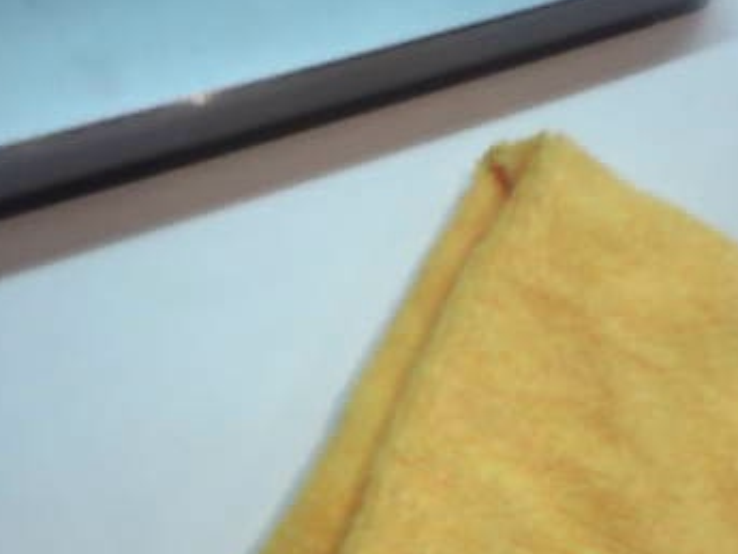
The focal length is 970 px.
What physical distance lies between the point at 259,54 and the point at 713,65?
0.426 ft

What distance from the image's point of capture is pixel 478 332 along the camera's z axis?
6.68 inches

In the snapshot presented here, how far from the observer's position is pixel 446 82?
9.01 inches

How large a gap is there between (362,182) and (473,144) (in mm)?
30

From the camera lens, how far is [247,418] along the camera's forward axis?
0.574 feet

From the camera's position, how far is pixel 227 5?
0.644 feet

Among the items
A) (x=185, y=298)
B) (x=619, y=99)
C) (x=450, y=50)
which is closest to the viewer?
(x=185, y=298)

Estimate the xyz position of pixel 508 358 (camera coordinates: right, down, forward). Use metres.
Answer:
(0.024, 0.014, 0.169)

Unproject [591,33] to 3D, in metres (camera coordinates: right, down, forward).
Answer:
(0.057, -0.062, 0.250)

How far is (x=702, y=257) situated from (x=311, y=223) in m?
0.081

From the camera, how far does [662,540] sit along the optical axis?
6.49 inches

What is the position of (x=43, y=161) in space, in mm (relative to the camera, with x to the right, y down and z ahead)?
(-56, -20, 173)

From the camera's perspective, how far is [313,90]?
0.198 metres

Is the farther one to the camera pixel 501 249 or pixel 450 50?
pixel 450 50

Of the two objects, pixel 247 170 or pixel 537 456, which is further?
pixel 247 170

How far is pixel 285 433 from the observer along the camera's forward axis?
0.575 ft

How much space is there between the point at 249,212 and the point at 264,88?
0.081 feet

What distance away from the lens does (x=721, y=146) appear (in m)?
0.241

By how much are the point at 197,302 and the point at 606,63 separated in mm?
126

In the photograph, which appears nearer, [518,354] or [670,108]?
[518,354]

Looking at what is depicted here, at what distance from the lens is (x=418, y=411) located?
0.527 ft

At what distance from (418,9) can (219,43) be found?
4.5 cm

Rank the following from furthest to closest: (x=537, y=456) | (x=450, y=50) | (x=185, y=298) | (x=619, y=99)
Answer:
1. (x=619, y=99)
2. (x=450, y=50)
3. (x=185, y=298)
4. (x=537, y=456)
